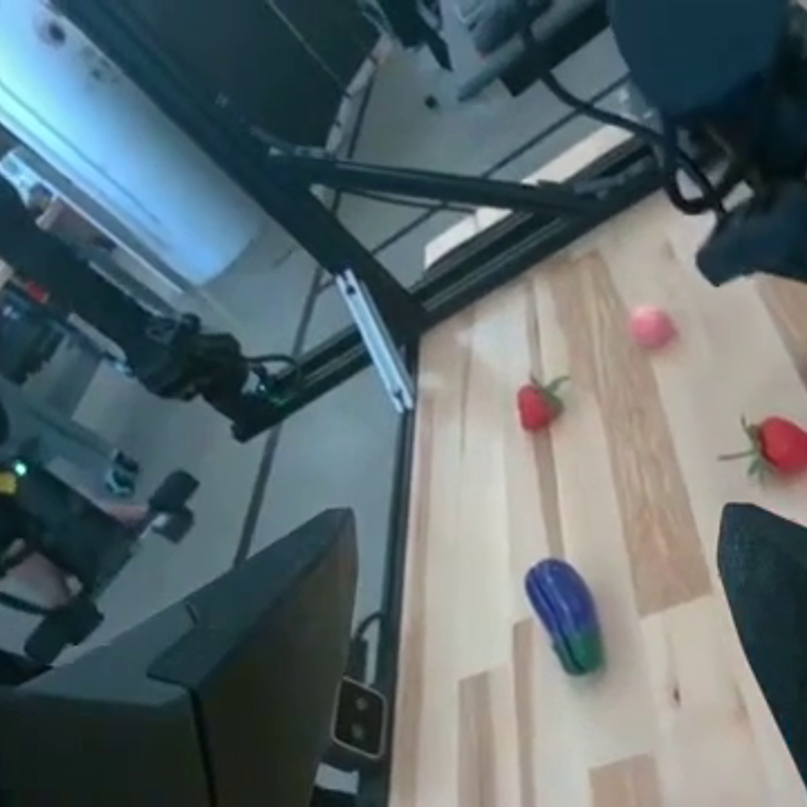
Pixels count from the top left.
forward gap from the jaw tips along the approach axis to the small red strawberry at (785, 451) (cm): 27
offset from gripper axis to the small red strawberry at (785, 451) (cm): right 16, then down 11
